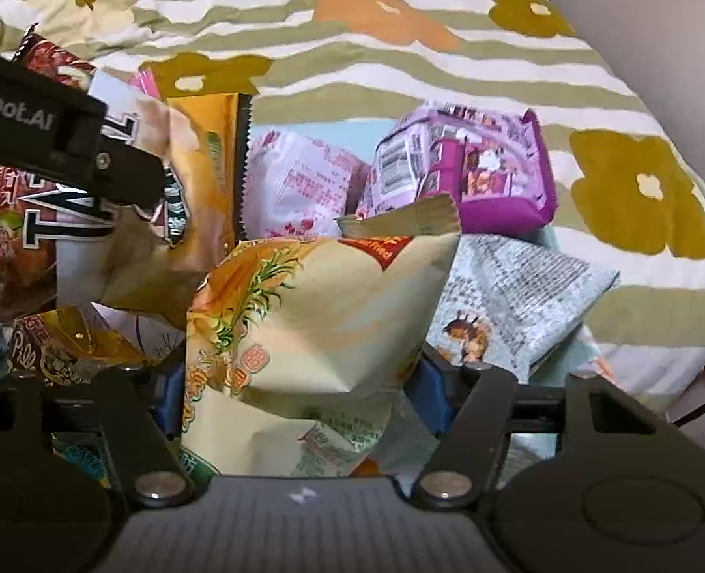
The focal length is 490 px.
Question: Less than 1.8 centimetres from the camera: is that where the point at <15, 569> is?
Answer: No

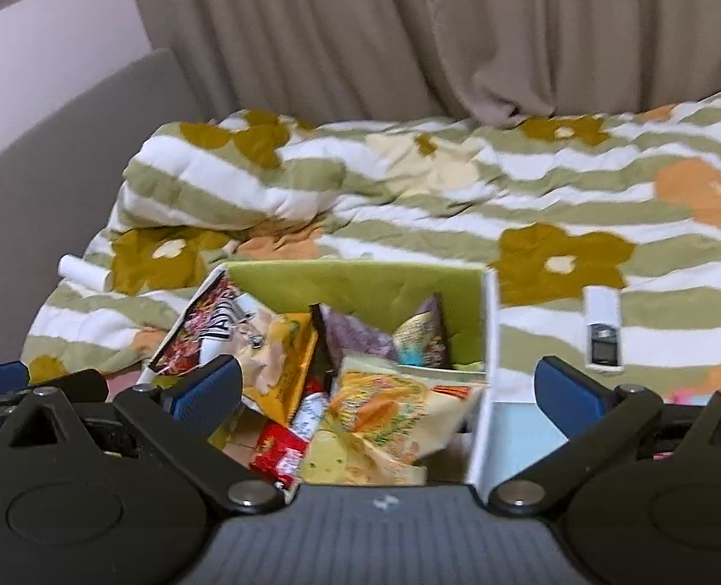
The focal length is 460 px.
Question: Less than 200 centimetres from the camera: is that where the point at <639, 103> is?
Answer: Yes

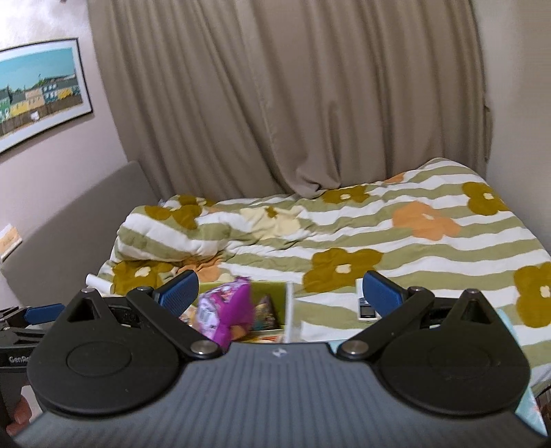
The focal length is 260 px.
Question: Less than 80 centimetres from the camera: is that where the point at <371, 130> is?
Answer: No

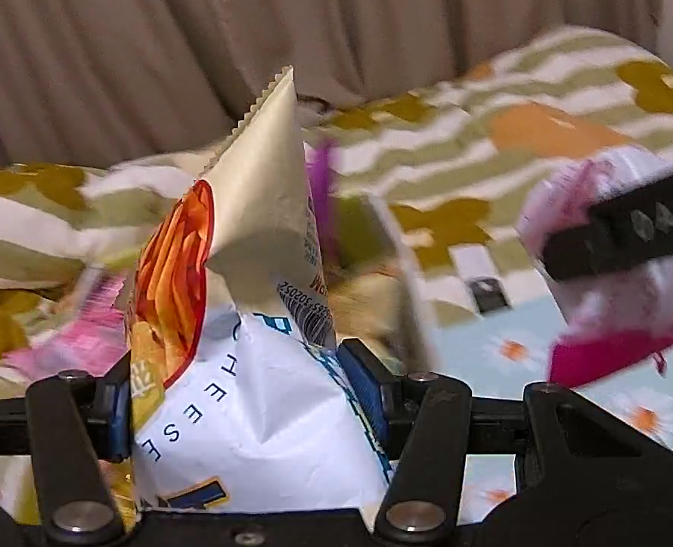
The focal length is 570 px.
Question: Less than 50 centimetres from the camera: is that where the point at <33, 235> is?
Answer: No

